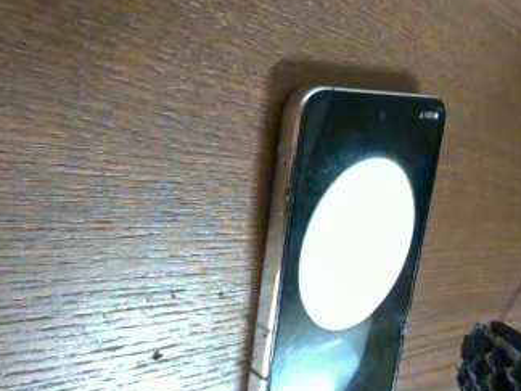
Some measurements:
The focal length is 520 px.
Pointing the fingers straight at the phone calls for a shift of 4 centimeters to the right and 1 centimeter up.
